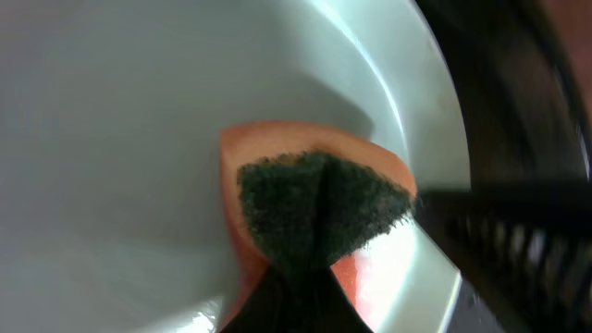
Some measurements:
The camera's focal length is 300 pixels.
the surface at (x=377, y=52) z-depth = 0.107 metres
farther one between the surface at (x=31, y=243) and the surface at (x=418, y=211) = The surface at (x=418, y=211)
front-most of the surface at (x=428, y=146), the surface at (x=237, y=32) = The surface at (x=237, y=32)
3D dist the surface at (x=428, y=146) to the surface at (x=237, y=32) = 0.085 metres
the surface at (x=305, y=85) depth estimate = 0.102 metres
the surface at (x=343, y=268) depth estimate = 0.112 metres
